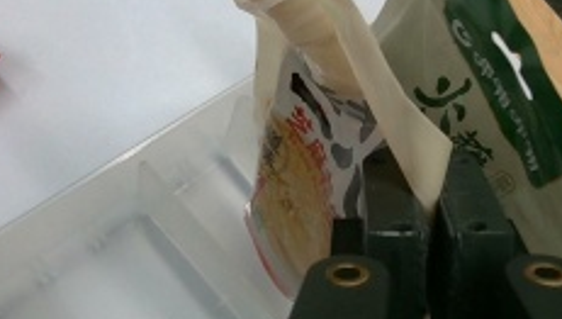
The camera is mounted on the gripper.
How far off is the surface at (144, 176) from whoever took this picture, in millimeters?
It's about 232 millimeters away.
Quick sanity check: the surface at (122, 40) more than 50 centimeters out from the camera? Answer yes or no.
No
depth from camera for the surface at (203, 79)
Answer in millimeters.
It's roughly 302 millimeters from the lens.
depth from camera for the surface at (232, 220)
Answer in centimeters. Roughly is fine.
I'd estimate 28 centimeters.
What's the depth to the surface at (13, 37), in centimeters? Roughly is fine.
It's 29 centimeters away.
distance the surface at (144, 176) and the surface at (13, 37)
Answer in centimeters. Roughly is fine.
Roughly 12 centimeters in a straight line.
